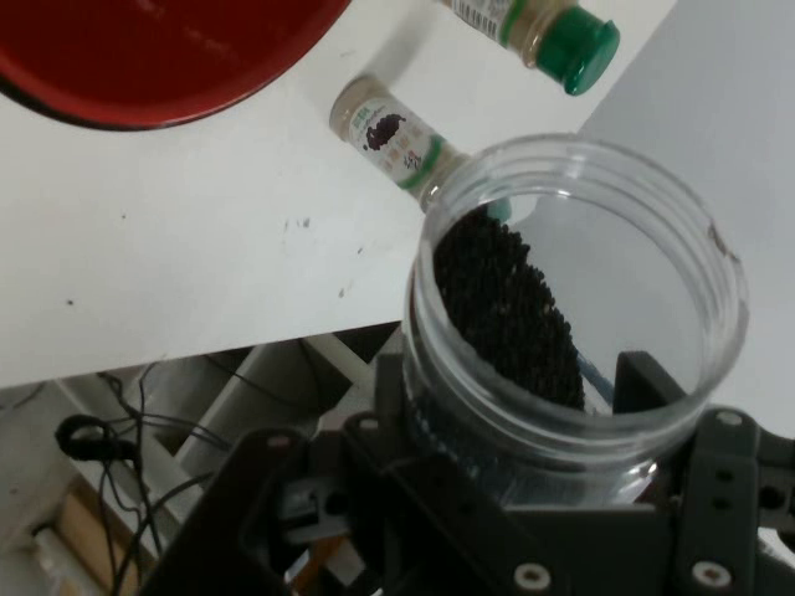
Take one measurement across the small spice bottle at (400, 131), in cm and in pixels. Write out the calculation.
True size ~ 3.3 cm
Edge pixels: (373, 163), (415, 115)
Apparent size = sqrt((415 - 373)**2 + (163 - 115)**2) = 64 px
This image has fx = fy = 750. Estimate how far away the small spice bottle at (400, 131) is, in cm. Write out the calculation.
Depth = focal length * true size / apparent size = 750 * 3.3 / 64 = 38.7 cm
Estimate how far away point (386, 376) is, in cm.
16.8
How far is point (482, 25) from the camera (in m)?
0.373
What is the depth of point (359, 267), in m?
0.587
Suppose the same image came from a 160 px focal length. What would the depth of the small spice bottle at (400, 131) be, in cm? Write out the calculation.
Depth = focal length * true size / apparent size = 160 * 3.3 / 64 = 8.2 cm
